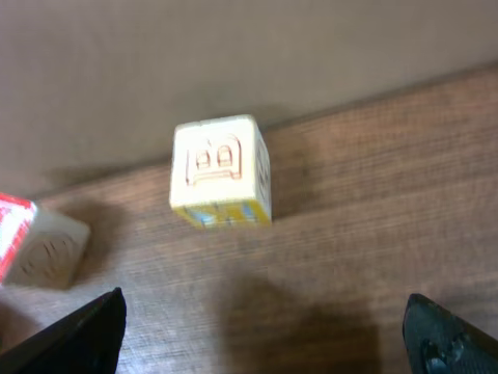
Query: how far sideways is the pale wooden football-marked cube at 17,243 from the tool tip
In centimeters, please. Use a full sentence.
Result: To be in line with the pale wooden football-marked cube at 17,243, the fingertips should slide 9 cm left.
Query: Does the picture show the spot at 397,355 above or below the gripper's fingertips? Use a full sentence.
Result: In the picture, the spot at 397,355 is below the gripper's fingertips.
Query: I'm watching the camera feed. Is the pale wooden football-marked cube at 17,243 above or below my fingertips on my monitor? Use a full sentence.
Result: The pale wooden football-marked cube at 17,243 appears above the fingertips in the frame.
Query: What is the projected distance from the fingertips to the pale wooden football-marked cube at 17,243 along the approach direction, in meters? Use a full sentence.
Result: Ignoring sideways offset, the pale wooden football-marked cube at 17,243 is ahead of the fingertips along the gripper's pointing direction by 0.03 m.
